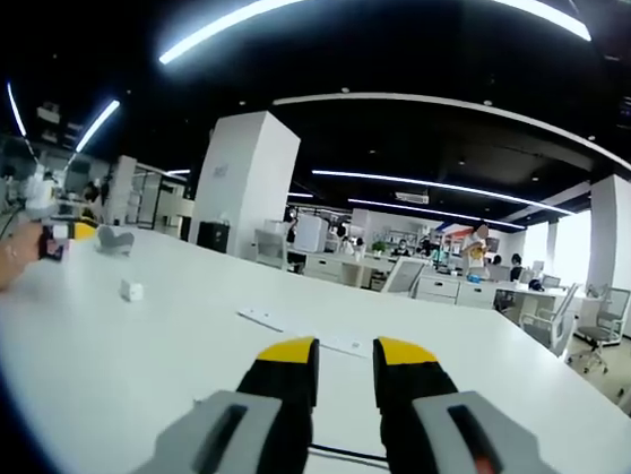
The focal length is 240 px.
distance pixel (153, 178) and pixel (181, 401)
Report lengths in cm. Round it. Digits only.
758
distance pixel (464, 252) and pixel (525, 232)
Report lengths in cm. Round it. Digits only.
336
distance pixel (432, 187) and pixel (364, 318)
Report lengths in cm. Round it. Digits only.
479
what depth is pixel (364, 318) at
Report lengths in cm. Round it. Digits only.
60
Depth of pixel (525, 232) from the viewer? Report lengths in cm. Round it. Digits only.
432
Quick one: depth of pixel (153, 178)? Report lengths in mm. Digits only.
5782
